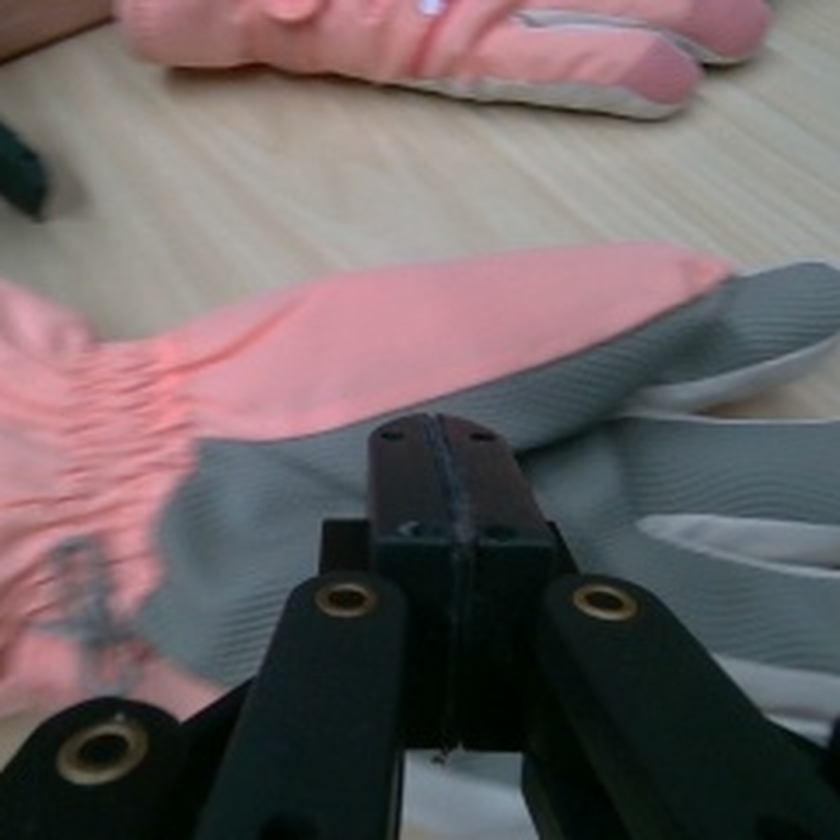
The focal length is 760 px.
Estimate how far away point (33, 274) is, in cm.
22.9
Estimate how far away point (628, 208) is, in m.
0.211
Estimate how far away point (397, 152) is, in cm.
23.6
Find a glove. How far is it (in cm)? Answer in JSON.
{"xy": [607, 57], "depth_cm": 21.8}
